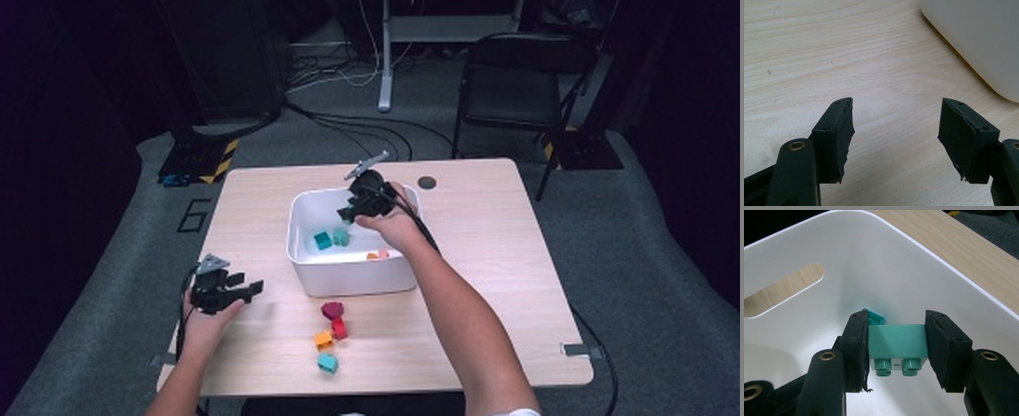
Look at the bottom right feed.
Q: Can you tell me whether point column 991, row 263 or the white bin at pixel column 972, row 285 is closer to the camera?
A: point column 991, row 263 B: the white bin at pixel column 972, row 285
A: B
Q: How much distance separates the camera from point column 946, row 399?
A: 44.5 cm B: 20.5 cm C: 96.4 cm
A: B
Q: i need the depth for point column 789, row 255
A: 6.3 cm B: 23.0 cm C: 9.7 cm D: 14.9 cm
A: D
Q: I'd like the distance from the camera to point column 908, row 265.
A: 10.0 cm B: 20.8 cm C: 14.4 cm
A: C
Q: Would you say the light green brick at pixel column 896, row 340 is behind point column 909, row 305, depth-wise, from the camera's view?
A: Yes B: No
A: B
